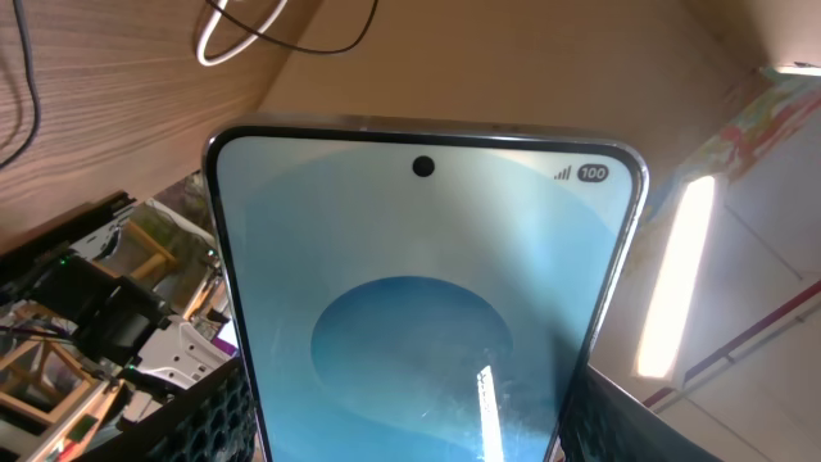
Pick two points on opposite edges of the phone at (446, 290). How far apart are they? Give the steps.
Real size ~ 7.1 cm
Edges: (230, 290), (611, 290)
Size in the image = 611 - 230 = 381 px
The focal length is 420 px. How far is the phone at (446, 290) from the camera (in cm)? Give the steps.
Distance = focal length * real size / size in the image = 420 * 7.1 / 381 = 7.8 cm
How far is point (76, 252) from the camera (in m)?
0.481
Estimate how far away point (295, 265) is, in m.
0.075
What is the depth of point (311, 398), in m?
0.090
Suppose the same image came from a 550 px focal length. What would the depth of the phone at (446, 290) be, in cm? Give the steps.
Distance = focal length * real size / size in the image = 550 * 7.1 / 381 = 10.2 cm
